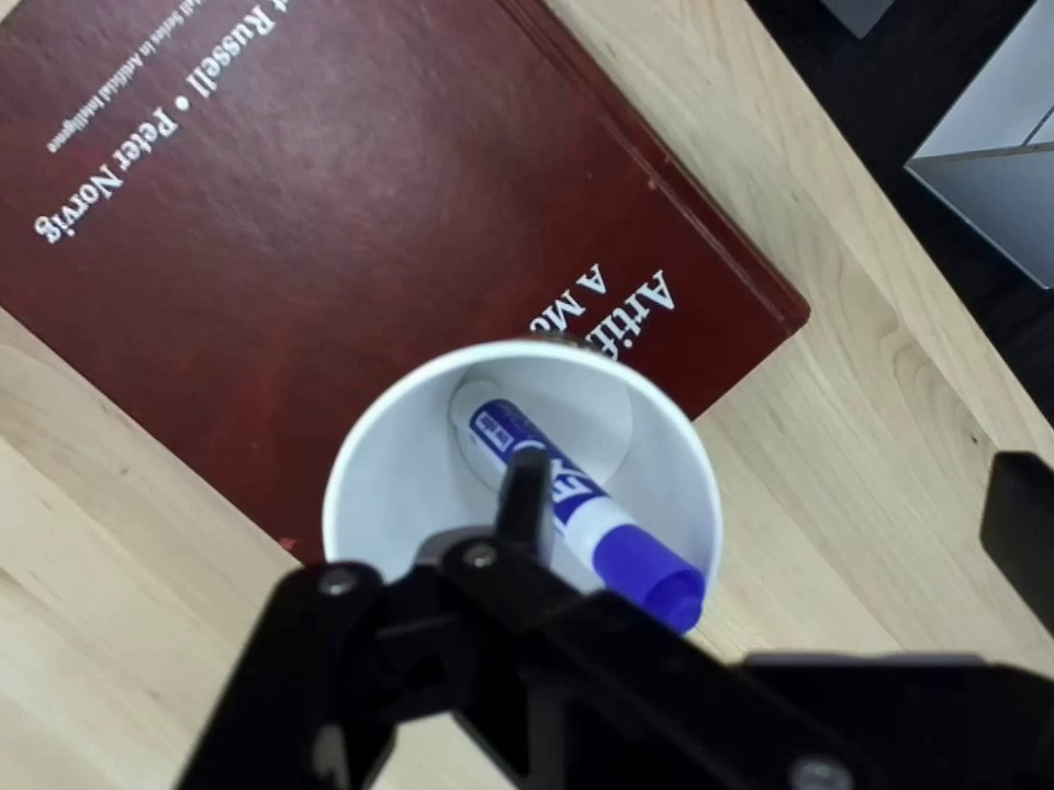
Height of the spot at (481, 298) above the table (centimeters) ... 3.7
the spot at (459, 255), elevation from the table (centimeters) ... 3.7
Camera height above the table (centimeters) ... 31.3
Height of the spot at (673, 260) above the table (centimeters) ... 3.9
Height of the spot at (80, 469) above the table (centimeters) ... 0.0
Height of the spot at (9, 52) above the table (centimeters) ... 3.7
